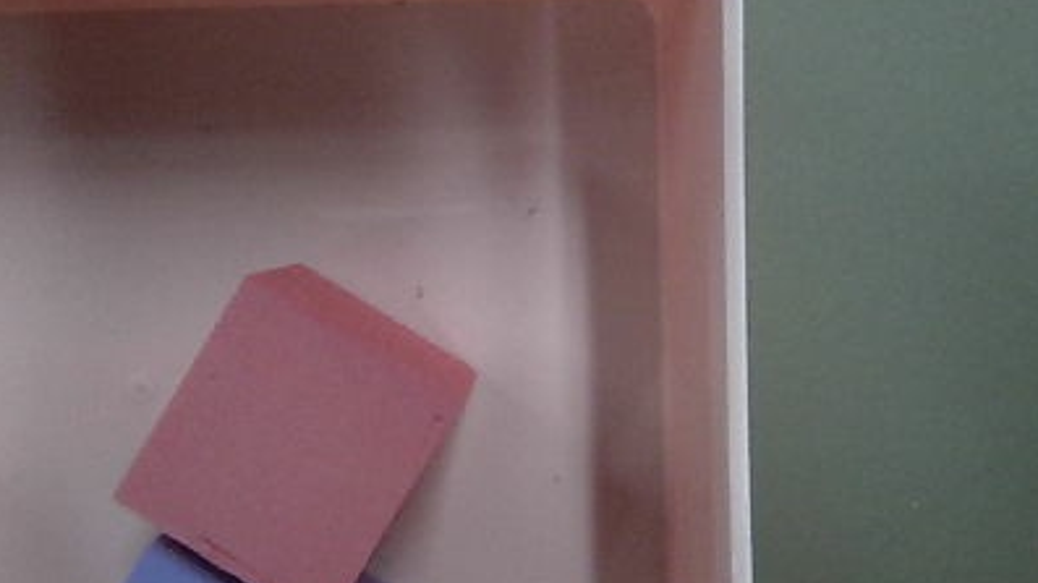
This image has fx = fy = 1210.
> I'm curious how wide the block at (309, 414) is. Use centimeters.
6.0
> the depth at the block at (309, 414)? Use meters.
0.290
